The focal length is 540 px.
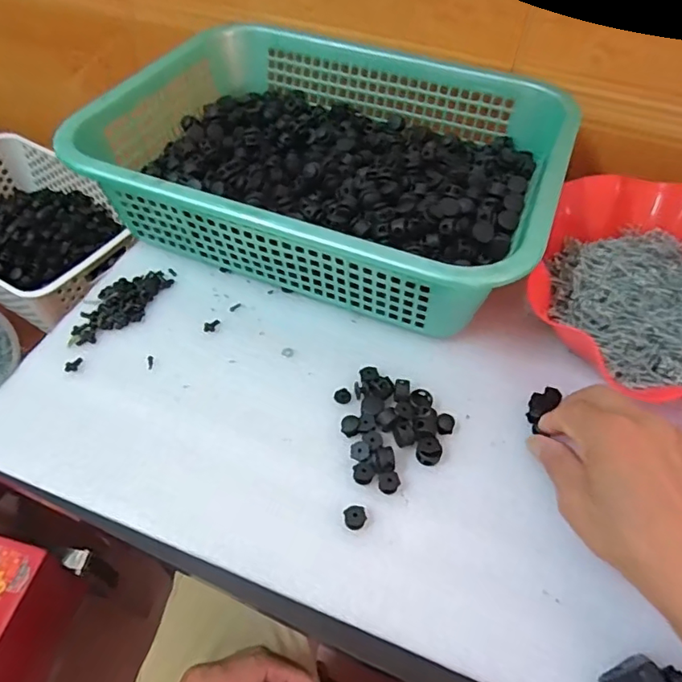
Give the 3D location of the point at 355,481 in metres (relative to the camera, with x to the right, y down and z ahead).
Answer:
(0.009, 0.094, 0.363)

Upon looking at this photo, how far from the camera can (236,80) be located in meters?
0.60

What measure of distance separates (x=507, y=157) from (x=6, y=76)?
950 mm

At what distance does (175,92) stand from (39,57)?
624 millimetres

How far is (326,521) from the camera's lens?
348 millimetres

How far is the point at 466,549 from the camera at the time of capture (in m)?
0.34

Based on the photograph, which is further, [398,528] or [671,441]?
[398,528]

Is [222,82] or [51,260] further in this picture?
[51,260]

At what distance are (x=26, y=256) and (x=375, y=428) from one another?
0.57 m

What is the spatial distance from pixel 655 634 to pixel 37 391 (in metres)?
0.43

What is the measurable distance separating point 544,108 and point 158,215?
0.36 metres

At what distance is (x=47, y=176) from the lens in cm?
85.9

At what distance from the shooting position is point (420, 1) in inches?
21.33

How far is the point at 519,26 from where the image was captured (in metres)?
0.52

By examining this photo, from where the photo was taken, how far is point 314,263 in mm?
414

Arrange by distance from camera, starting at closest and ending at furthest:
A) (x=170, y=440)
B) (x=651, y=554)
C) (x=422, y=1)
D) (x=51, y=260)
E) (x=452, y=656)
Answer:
(x=651, y=554) → (x=452, y=656) → (x=170, y=440) → (x=422, y=1) → (x=51, y=260)

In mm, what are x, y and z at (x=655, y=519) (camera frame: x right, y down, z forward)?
(162, 92, 279)

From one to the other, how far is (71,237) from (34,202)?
0.307 feet

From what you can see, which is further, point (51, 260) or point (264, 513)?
point (51, 260)

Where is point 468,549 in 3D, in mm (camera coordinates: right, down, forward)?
(81, 132, 344)

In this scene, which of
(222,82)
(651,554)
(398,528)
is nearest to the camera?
(651,554)

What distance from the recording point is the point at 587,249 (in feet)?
1.48

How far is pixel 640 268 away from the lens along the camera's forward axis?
44.3 cm
